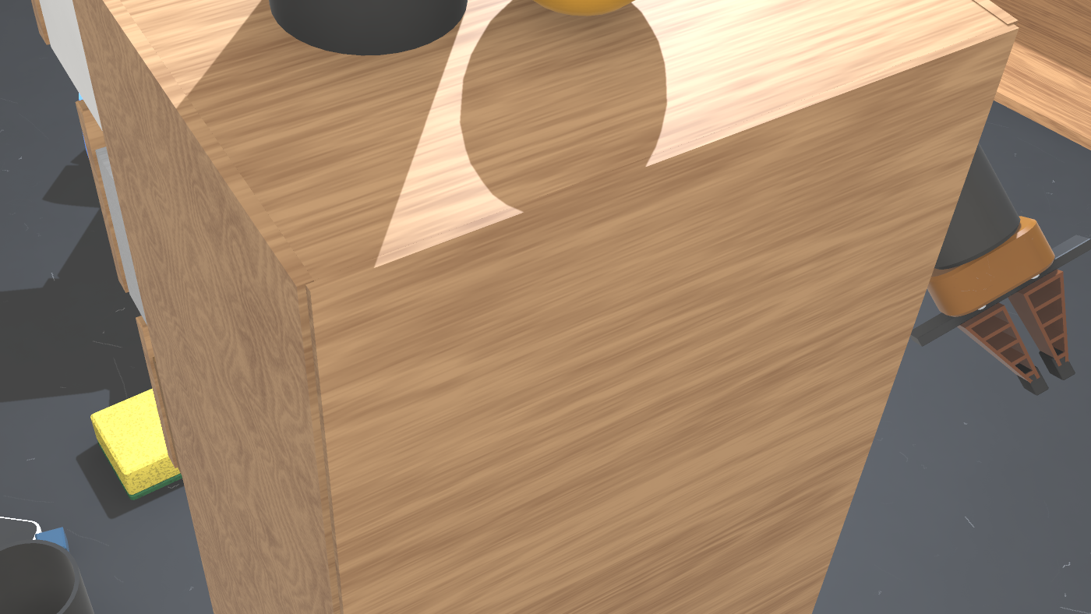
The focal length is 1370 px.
which farther the point at [556, 218] vs the point at [1008, 209] = point at [1008, 209]
which farther the point at [961, 91] vs the point at [1019, 204] = point at [1019, 204]
which farther the point at [143, 396] vs the point at [413, 1] = point at [143, 396]
the point at [975, 506] distance from lens (centimeters) = 108.6
3D distance between the point at [413, 1] and the point at [961, 91] (centimeters) = 22.0
